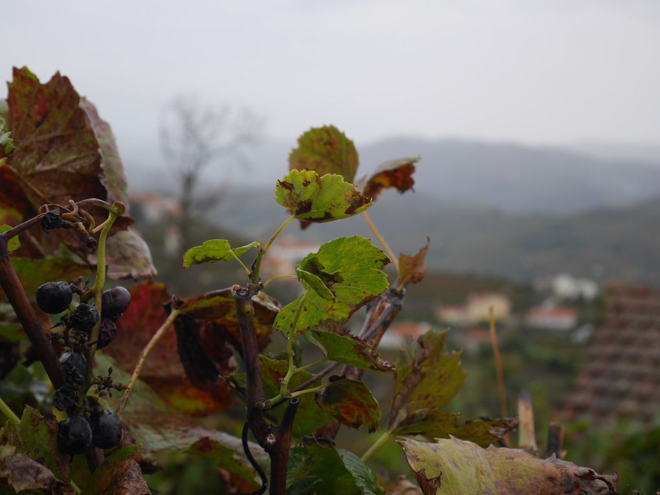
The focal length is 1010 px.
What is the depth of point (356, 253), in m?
0.39
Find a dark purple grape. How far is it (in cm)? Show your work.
Position in the image: (105, 429)
Edges: (102, 409), (108, 448)
Apparent size = sqrt((108 - 102)**2 + (448 - 409)**2) = 39 px
True size ~ 1.5 cm
Depth = focal length * true size / apparent size = 1010 * 1.5 / 39 = 38.8 cm
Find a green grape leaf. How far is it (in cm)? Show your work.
Position in the image: (453, 427)
Edges: (397, 424), (515, 427)
Apparent size = sqrt((515 - 397)**2 + (427 - 424)**2) = 118 px
True size ~ 5.1 cm
Depth = focal length * true size / apparent size = 1010 * 5.1 / 118 = 43.7 cm
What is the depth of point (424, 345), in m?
0.47
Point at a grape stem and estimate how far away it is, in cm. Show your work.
Position in the image: (98, 297)
Edges: (83, 406), (114, 204)
Apparent size = sqrt((114 - 83)**2 + (406 - 204)**2) = 204 px
True size ~ 7.7 cm
Depth = focal length * true size / apparent size = 1010 * 7.7 / 204 = 38.1 cm
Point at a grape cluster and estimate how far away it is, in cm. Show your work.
Position in the image: (75, 362)
Edges: (52, 211), (89, 446)
Apparent size = sqrt((89 - 52)**2 + (446 - 211)**2) = 238 px
True size ~ 8.9 cm
Depth = focal length * true size / apparent size = 1010 * 8.9 / 238 = 37.8 cm
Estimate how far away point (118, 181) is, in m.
0.48
